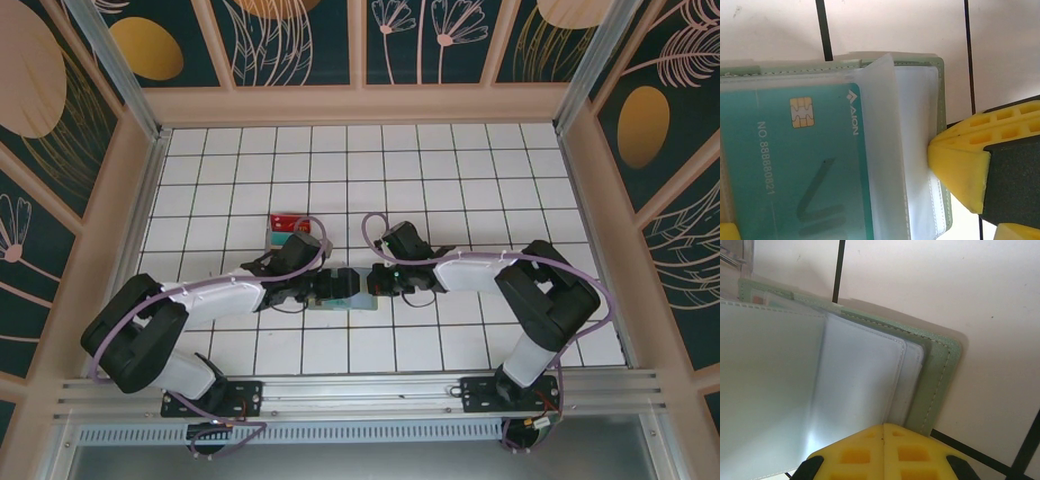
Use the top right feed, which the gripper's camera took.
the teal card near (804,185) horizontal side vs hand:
left
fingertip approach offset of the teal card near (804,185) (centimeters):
1.7
